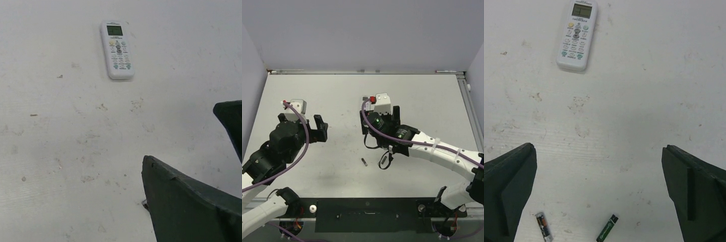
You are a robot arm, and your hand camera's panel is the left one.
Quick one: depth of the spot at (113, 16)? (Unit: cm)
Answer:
~57.5 centimeters
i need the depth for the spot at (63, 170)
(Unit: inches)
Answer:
~16.2 inches
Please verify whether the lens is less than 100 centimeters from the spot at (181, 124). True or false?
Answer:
true
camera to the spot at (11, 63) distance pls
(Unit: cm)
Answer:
~45.3 centimeters
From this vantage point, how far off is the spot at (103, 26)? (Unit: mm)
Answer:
~529 millimeters
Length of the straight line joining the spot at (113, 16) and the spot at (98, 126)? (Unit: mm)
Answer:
~261 millimeters
